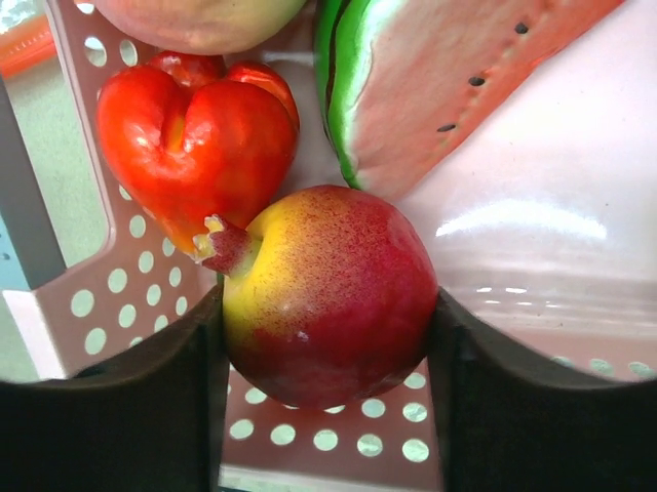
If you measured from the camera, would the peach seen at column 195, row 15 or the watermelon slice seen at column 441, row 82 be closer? The peach sits closer.
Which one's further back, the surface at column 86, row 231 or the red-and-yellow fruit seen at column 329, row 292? The surface at column 86, row 231, by depth.
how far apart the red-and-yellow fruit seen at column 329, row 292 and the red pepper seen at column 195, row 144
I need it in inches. Straight line: 2.1 inches.
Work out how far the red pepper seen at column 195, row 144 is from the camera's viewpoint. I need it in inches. It's roughly 4.3 inches from the lens.
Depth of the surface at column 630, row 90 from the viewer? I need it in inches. I'd say 5.4 inches.
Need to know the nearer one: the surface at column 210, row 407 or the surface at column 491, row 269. The surface at column 210, row 407, it seems.
